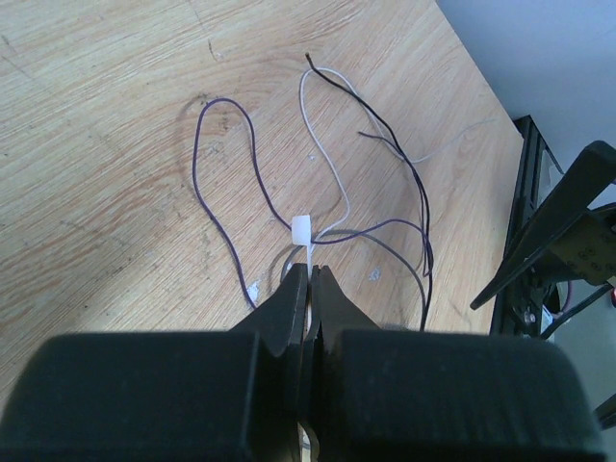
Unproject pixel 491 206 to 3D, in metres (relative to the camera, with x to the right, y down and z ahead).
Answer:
(0.233, -0.032, 0.476)

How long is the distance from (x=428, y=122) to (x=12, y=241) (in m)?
0.397

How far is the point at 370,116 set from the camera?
0.359 metres

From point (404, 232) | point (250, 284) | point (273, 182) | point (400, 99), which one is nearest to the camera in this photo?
point (250, 284)

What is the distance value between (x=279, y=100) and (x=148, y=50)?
0.098m

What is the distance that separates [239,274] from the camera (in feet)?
0.758

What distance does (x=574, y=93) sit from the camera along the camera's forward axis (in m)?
0.608

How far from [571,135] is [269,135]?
0.630 metres

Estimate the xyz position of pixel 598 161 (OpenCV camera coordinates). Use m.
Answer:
(0.157, -0.038, 0.201)

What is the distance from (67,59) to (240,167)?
0.361 ft

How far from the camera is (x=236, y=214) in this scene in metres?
0.240

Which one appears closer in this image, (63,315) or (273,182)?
(63,315)

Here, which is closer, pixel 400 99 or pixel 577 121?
pixel 400 99

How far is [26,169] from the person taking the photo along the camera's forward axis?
175 mm

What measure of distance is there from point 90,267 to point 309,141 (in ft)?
0.598

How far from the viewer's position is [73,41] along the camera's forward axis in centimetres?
20.4

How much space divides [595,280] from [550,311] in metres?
0.278

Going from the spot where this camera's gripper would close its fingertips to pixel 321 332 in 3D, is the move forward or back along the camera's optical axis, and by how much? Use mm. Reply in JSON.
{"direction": "back", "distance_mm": 71}

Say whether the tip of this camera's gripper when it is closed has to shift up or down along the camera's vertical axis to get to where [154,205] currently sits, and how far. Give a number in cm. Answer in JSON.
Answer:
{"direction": "up", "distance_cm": 3.3}

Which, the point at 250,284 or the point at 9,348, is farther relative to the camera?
the point at 250,284

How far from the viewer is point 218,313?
0.216m

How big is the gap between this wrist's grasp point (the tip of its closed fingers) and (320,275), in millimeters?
26

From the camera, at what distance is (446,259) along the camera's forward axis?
0.380m

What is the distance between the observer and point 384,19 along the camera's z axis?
16.82 inches

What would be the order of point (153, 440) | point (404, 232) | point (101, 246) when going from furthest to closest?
1. point (404, 232)
2. point (101, 246)
3. point (153, 440)

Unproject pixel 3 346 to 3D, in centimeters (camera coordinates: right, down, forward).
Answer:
(-12.6, 4.7, 15.4)

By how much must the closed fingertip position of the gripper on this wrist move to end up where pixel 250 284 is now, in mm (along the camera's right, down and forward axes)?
(-29, 15, 84)
